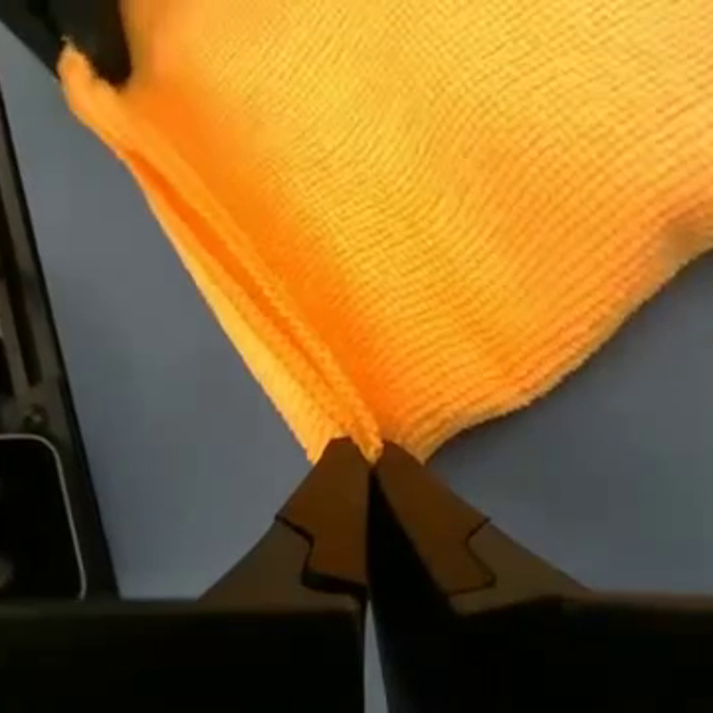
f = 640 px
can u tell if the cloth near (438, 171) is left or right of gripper right
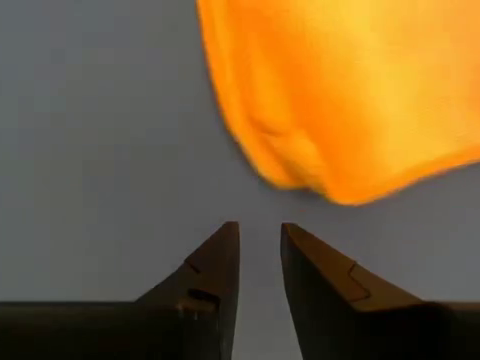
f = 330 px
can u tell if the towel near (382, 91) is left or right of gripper right
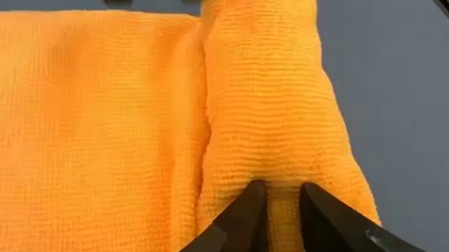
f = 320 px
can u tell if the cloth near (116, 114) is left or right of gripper left
